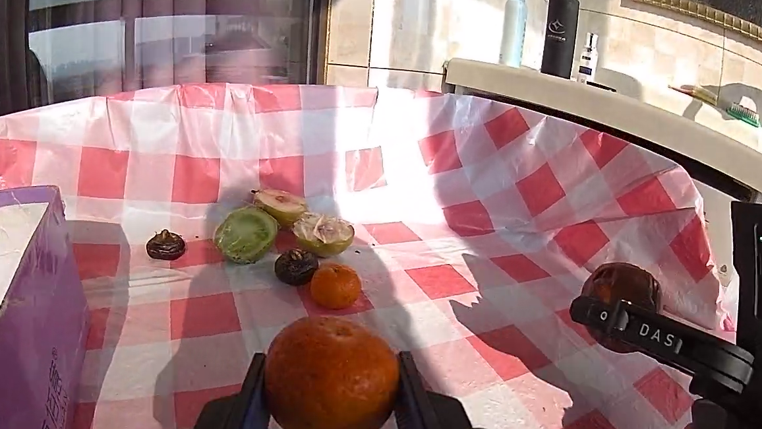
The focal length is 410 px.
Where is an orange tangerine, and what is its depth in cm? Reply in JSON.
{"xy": [331, 381], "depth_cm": 9.7}
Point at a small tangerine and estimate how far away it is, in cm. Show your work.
Pixel: (335, 285)
Edges: (312, 278), (359, 296)
Apparent size = √((359 − 312)² + (296 − 278)²) = 50 px
Actual size ≈ 4.1 cm
Depth = focal length × actual size ÷ apparent size = 410 × 4.1 ÷ 50 = 33.6 cm
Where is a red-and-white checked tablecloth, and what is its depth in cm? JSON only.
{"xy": [468, 372], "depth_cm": 28.4}
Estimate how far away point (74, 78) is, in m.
0.472
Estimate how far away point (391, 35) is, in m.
0.618
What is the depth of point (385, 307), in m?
0.352
